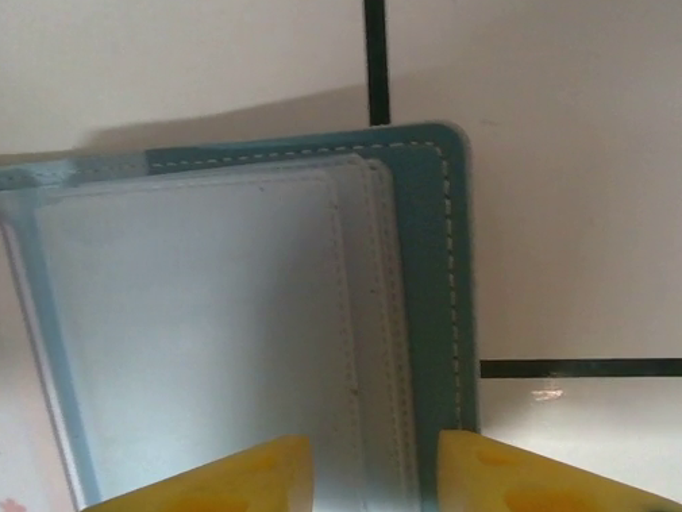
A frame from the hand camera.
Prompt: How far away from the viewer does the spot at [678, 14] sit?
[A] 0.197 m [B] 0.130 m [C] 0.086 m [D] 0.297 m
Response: C

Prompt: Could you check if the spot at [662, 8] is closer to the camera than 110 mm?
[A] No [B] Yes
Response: B

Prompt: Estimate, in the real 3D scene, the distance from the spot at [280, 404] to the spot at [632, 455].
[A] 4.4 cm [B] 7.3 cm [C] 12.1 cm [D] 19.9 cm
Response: B

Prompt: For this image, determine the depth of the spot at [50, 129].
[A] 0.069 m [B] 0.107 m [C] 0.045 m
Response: B

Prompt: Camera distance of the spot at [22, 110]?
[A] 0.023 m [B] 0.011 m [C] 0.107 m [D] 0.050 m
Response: C

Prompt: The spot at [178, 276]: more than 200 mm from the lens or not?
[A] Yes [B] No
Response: B

